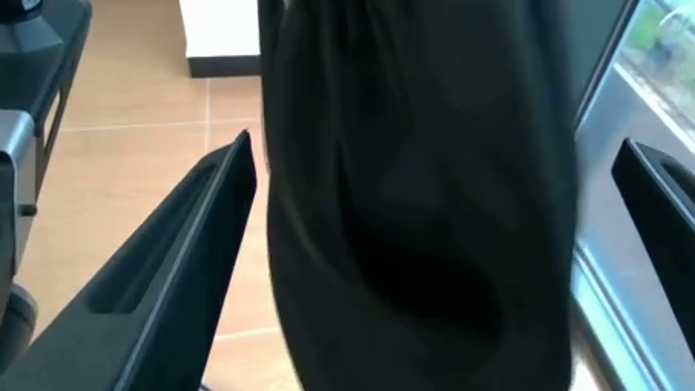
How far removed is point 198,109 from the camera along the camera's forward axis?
5.446 ft

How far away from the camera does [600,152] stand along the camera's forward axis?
4.102 feet

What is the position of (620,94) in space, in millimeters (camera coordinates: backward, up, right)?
(-1138, 250, 671)

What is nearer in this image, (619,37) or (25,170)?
(25,170)

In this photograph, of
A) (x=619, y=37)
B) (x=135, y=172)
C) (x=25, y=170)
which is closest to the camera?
(x=25, y=170)

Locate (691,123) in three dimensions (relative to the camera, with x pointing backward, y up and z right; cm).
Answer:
(-93.6, 14.9, 70.7)

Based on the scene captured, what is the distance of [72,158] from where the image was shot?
1.482 m

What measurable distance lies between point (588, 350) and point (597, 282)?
0.633ft

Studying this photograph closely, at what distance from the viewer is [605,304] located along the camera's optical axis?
1227mm

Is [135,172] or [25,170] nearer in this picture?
[25,170]

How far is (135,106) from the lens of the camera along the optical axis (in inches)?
65.11

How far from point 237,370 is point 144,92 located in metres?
1.016

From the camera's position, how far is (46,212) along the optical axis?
53.28 inches

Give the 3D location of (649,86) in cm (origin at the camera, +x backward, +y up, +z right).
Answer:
(-104.7, 25.0, 68.9)

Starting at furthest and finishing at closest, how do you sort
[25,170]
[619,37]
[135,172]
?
[135,172] > [619,37] > [25,170]

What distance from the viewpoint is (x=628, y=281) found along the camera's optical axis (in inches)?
48.57

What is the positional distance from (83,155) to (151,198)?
10.75 inches

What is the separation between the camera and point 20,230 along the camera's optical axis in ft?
1.371

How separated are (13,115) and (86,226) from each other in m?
0.997

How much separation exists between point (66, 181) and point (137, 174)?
18.0 centimetres

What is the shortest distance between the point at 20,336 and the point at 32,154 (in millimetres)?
156

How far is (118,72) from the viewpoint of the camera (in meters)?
1.763
